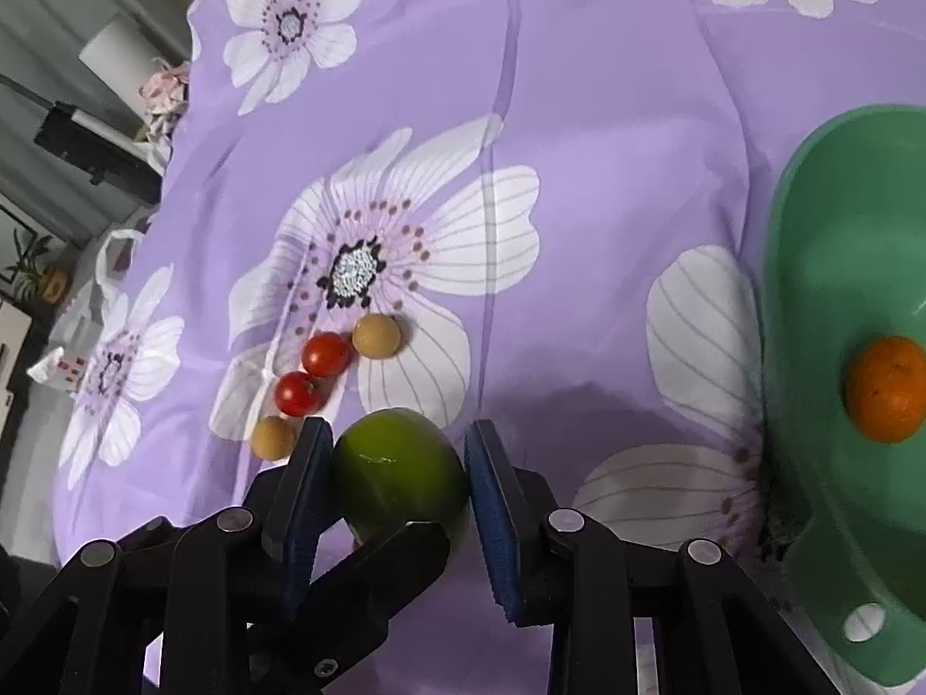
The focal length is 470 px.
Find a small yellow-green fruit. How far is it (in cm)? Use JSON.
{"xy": [377, 336], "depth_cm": 25.7}
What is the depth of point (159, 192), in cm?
132.1
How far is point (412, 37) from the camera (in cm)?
44.6
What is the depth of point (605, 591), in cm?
5.9
